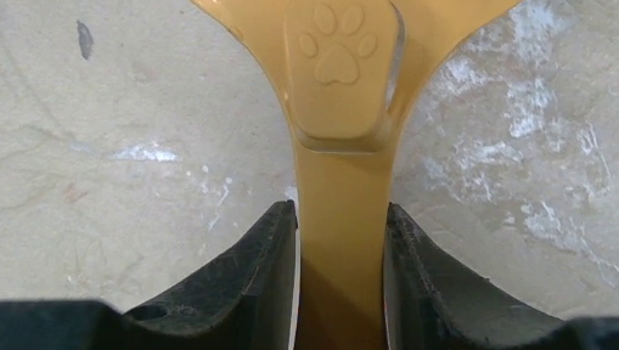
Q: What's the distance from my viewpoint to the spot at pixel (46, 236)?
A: 218 millimetres.
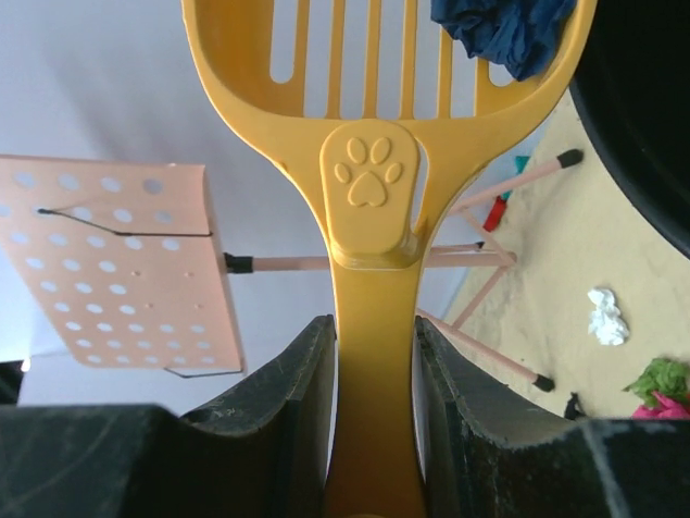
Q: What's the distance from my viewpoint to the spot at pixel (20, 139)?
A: 620 millimetres.
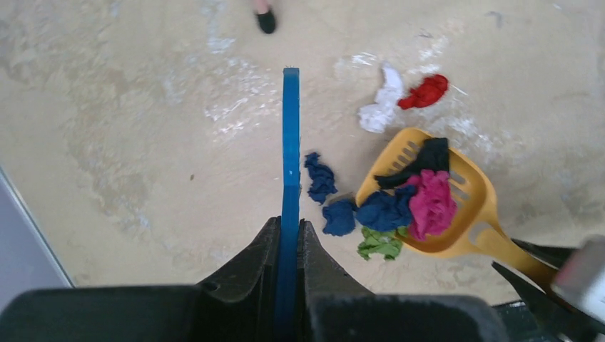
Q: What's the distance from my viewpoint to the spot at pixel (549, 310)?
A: 216 millimetres.
